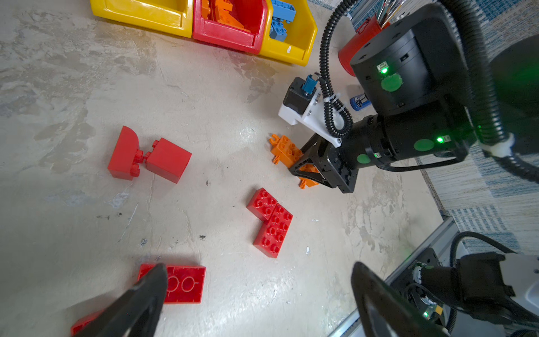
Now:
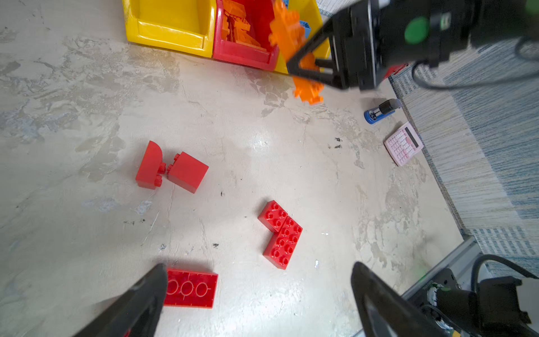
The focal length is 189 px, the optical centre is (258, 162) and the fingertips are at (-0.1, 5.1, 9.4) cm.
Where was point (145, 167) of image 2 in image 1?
[119, 155]
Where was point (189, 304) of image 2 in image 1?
[175, 300]
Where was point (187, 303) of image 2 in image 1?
[173, 300]
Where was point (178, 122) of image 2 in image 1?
[157, 107]
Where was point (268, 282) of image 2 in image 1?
[259, 272]
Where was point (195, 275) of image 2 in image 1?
[180, 269]
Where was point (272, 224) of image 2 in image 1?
[261, 213]
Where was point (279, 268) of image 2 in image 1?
[270, 256]
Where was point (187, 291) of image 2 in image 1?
[172, 287]
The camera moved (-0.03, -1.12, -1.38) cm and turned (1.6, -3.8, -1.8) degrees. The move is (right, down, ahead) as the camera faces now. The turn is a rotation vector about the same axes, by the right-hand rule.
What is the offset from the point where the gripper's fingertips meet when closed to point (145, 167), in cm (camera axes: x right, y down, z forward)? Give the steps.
Match in image 1: (119, 155)
Lens distortion: small
With the camera's turn undone = (119, 155) rotated by (-1.6, 3.8, 1.8) degrees = (138, 157)
Shift in y = 157 - 167 = -10 px
Pixels from centre = 157 - 162 = -5 px
Depth = (focal length · move down - pixels from centre · move ahead) / shift = (189 · (-1.12) - (-5) · (-1.38)) / (-10) = (-211.68 - 6.9) / (-10) = -218.58 / (-10) = 21.9 cm
Right of the camera = (x - centre x) · depth / focal length = (145 - 258) · 21.9 / 189 = -13.1 cm
Down from the camera = (y - centre y) · depth / focal length = (167 - 162) · 21.9 / 189 = 0.6 cm
From the fingertips = (right, down, depth) - fingertips = (-13.1, 0.6, 21.9) - (-0.1, 5.1, 9.4) = (-13.0, -4.5, 12.5) cm
Is that point where the fingertips would close? no
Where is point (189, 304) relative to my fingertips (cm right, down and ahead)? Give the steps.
Match in image 1: (175, 300)
Lens distortion: small
With the camera's turn undone = (175, 300) rotated by (-1.6, 3.8, 1.8) degrees = (184, 302)
Shift in x = 184 - 189 = -5 px, too small to triangulate
Depth by eye ≈ 20.3 cm
Right of the camera ≈ -7.4 cm
Down from the camera ≈ 14.3 cm
From the fingertips = (right, down, depth) - fingertips = (-7.4, 14.3, 20.3) - (-0.1, 5.1, 9.4) = (-7.3, 9.2, 10.9) cm
Is that point where the fingertips would close? no
